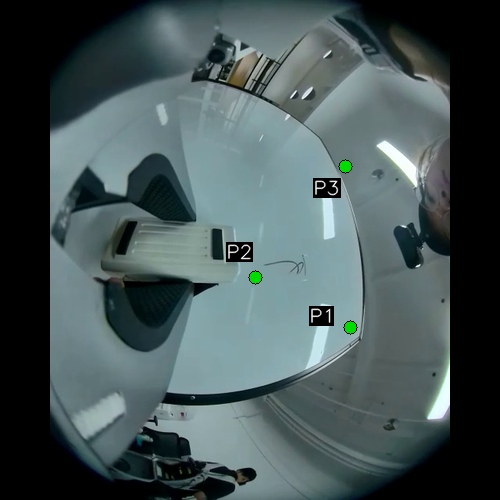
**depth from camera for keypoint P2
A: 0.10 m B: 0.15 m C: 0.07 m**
B

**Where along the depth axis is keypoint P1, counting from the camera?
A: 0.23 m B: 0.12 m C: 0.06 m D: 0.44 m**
A

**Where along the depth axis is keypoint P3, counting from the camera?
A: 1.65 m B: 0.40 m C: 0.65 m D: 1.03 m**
A

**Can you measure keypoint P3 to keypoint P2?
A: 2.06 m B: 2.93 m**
B

